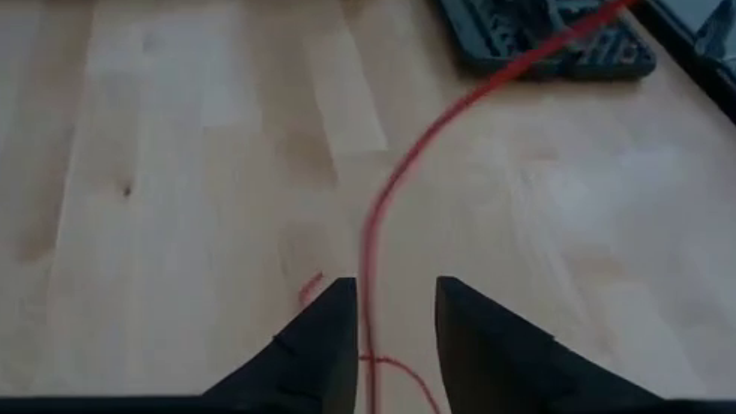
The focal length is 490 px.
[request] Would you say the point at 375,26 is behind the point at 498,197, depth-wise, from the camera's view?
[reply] Yes
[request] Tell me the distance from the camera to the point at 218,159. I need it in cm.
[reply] The point at 218,159 sits 32.5 cm from the camera.
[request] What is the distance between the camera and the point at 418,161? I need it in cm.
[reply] The distance from the camera to the point at 418,161 is 34.6 cm.
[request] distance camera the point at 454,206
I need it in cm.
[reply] The point at 454,206 is at a depth of 32.6 cm.
